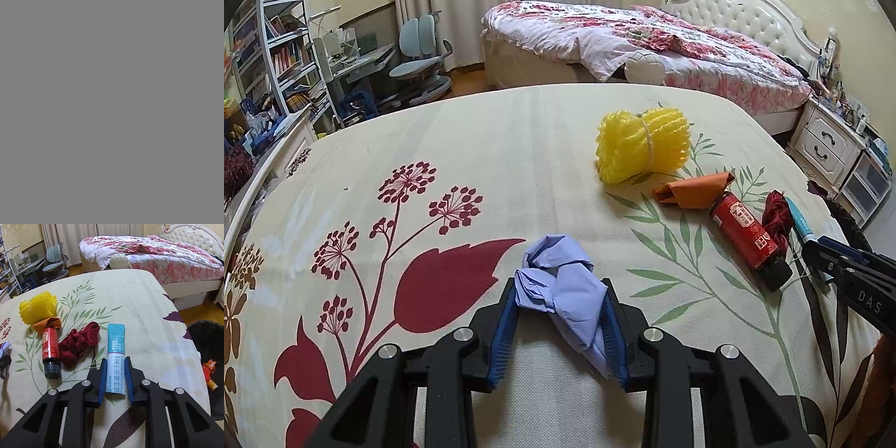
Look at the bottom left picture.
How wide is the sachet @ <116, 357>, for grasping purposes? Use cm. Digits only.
1.9
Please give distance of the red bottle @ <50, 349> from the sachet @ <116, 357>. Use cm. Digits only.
7.9
